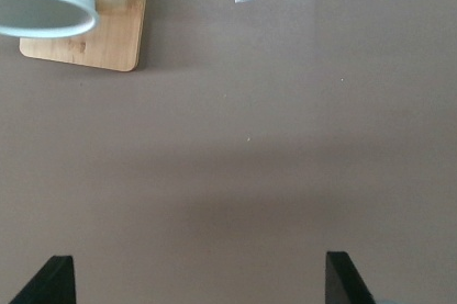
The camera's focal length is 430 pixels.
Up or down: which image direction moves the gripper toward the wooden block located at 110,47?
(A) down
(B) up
(B) up
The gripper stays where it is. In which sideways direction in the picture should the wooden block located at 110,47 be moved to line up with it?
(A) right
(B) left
(A) right
